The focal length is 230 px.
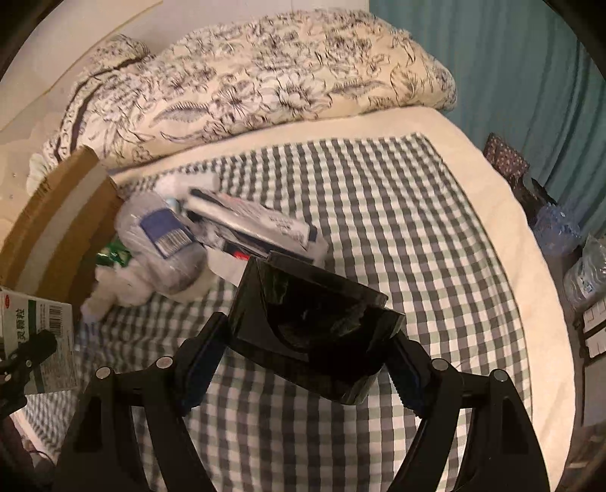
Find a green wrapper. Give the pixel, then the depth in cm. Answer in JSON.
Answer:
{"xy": [112, 257], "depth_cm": 21.4}

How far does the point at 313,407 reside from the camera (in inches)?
6.00

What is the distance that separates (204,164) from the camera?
14.19 inches

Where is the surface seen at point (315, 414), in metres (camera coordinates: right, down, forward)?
(0.009, 0.123, 0.148)

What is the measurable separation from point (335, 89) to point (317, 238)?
34.7cm

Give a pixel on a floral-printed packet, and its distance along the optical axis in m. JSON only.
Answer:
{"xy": [258, 223], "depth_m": 0.168}

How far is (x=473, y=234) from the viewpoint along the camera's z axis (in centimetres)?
20.7

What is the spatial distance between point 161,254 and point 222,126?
1.070 feet

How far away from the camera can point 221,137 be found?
16.04 inches

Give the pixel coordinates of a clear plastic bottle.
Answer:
(163, 242)

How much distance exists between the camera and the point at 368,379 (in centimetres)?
8.8

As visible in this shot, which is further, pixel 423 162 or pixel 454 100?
pixel 454 100

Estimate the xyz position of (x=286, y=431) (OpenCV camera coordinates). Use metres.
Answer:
(-0.013, 0.136, 0.142)

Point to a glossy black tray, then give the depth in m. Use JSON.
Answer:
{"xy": [314, 329], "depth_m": 0.092}

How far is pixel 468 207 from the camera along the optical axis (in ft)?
0.743

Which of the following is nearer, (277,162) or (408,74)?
(277,162)

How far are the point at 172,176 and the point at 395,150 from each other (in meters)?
0.335

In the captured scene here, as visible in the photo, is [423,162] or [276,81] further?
[276,81]

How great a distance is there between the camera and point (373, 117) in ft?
1.319

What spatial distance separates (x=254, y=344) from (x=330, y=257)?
0.470ft

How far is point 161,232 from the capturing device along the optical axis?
0.174 meters
